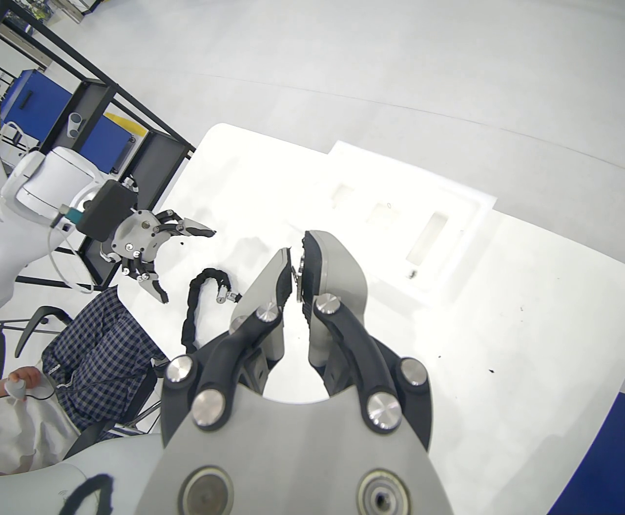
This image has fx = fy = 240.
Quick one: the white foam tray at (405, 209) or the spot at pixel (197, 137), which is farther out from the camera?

spot at pixel (197, 137)

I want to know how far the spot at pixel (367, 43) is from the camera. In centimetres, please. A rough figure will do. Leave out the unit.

137

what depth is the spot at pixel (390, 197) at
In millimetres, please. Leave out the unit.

423

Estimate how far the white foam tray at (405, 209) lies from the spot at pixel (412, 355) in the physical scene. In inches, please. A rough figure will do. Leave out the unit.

10

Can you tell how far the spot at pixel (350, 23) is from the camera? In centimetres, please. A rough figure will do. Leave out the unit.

146

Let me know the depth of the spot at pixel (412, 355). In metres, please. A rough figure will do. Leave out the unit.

0.38

